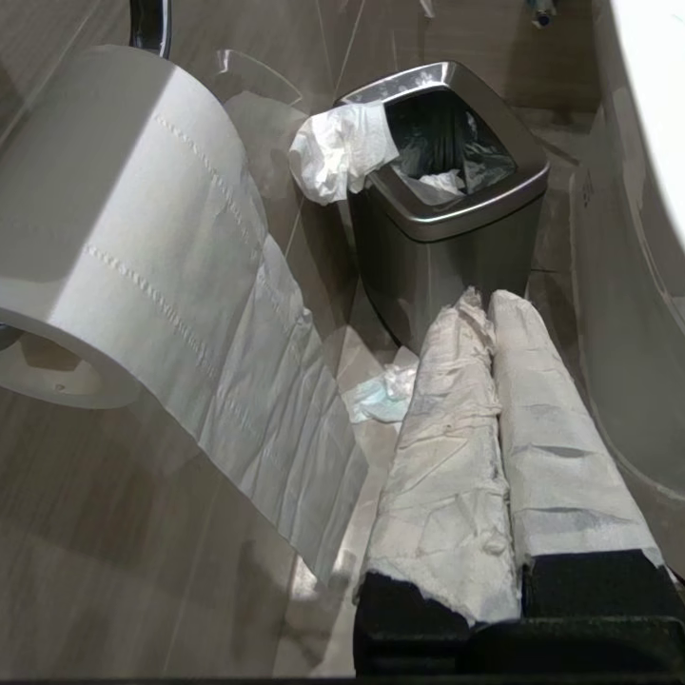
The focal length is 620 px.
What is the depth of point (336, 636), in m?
0.696
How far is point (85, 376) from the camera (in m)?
0.196
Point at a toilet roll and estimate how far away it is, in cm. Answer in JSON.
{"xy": [108, 250], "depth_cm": 17.4}
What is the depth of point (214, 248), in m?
0.221
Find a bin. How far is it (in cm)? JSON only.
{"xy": [439, 245], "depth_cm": 64.3}
